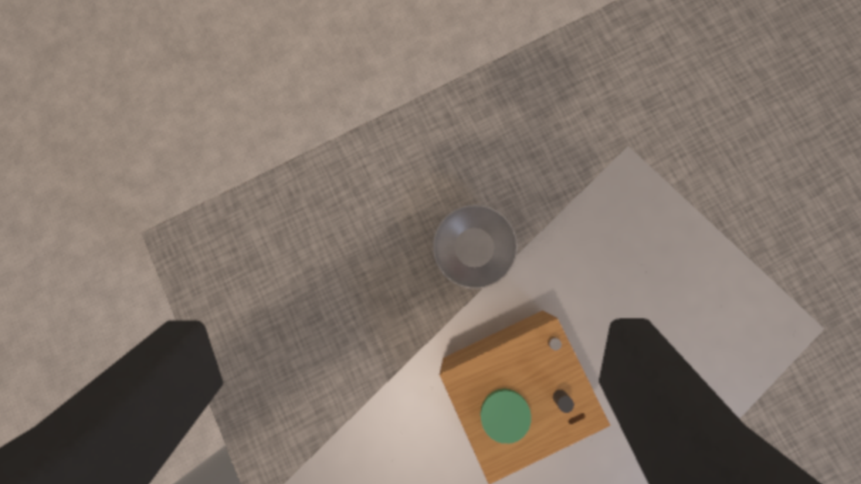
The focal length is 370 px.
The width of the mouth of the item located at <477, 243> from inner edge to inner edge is 9 cm.
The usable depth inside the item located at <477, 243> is 2 cm.
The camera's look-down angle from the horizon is 84°.
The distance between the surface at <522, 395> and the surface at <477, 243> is 16 cm.
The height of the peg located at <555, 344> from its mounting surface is 1 cm.
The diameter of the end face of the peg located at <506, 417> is 4 cm.
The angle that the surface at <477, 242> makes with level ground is 0°.
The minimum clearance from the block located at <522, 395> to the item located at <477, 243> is 5 cm.
